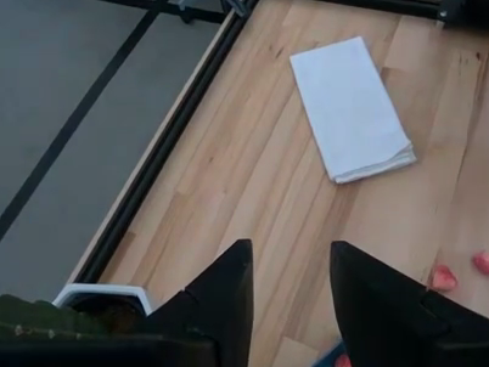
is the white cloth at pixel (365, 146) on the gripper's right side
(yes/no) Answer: yes
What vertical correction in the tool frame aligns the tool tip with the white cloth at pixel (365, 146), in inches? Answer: down by 2.6
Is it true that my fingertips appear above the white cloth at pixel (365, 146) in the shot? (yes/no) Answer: no
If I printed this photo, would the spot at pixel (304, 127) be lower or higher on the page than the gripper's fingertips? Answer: higher
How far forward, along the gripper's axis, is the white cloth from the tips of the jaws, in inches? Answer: 16.7
